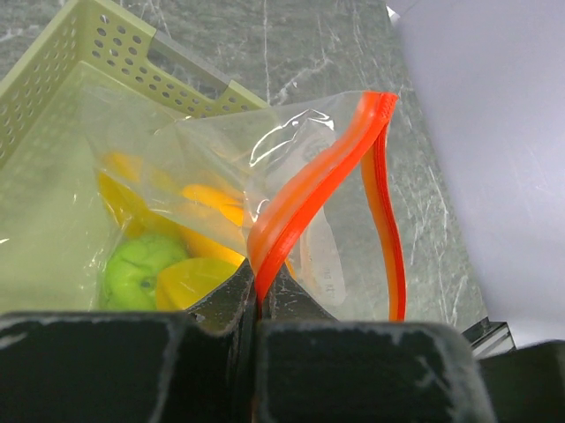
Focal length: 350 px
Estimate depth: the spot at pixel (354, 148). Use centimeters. 11.3cm.
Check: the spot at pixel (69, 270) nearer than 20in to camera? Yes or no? Yes.
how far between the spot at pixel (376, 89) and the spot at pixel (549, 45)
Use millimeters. 289mm.
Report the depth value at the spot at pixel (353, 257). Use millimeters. 496mm.
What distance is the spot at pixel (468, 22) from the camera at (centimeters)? 68.0cm.
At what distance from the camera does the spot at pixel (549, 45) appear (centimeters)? 58.2cm.
